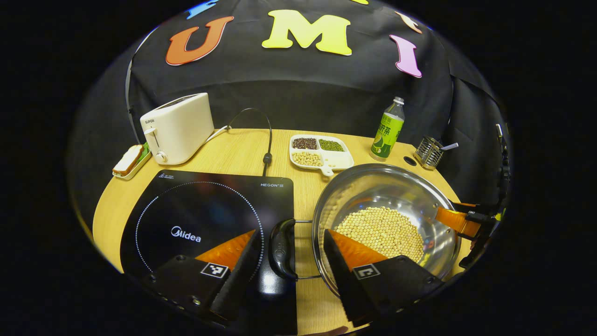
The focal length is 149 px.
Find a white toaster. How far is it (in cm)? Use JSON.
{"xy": [179, 128], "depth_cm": 24.8}
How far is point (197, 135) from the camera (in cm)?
32.8
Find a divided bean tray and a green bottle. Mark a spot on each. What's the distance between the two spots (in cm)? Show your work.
Divided bean tray: at (322, 151), depth ≈ 34.3 cm
Green bottle: at (388, 133), depth ≈ 31.3 cm
Difference in the image plane ≈ 17.9 cm
Depth difference = 34.3 - 31.3 = 3.0 cm
Total distance = √(difference in the image plane² + depth difference²) = √(17.9² + 3.0²) = 18.1 cm
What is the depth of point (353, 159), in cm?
36.0
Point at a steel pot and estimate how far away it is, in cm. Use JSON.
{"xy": [373, 186], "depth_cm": 22.2}
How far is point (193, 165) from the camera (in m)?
0.293
